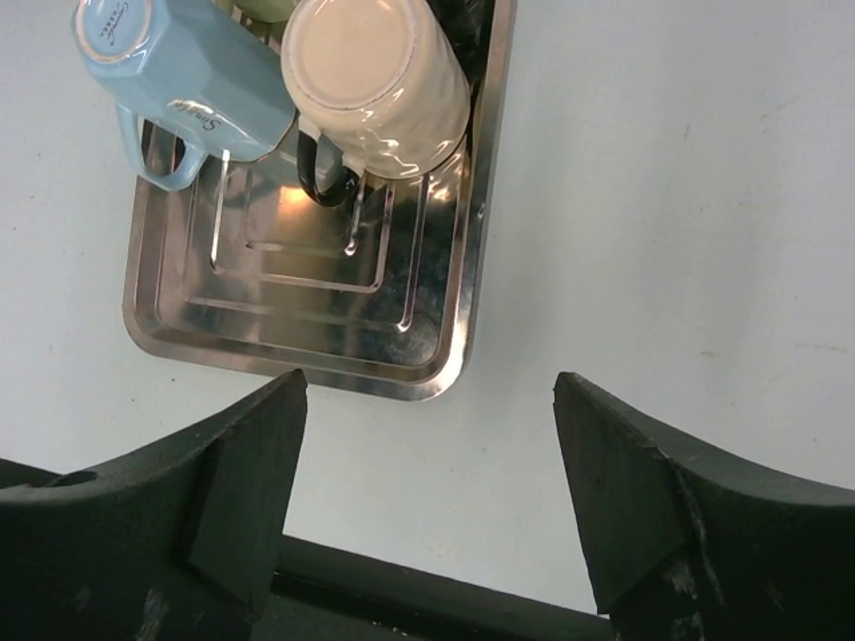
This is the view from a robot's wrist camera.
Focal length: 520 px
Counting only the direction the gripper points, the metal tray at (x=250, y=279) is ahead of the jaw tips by 0.17 metres.
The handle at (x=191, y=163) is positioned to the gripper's left.
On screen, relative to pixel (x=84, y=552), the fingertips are higher.
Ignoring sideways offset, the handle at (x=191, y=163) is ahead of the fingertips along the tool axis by 0.23 metres.
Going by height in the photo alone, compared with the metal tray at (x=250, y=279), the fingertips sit lower.
